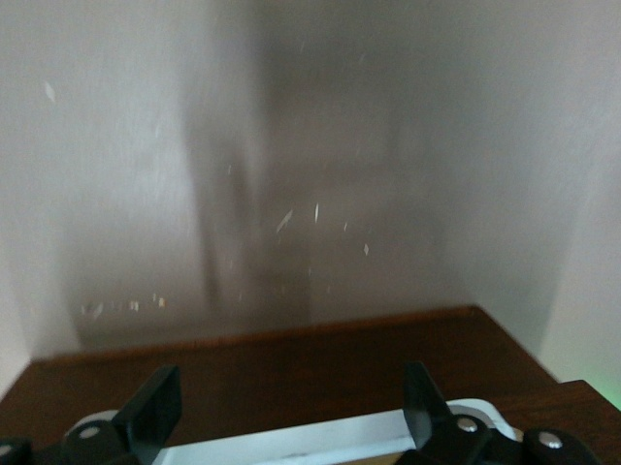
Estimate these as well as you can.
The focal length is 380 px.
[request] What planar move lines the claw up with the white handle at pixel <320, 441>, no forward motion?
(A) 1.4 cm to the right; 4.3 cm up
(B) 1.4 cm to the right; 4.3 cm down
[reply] (B) 1.4 cm to the right; 4.3 cm down
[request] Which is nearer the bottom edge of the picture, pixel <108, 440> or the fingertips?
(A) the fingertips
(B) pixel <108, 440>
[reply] (B) pixel <108, 440>
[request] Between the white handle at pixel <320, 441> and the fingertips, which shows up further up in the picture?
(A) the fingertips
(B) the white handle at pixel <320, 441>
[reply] (A) the fingertips
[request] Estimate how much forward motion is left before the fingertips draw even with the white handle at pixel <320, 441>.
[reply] 2.0 cm.
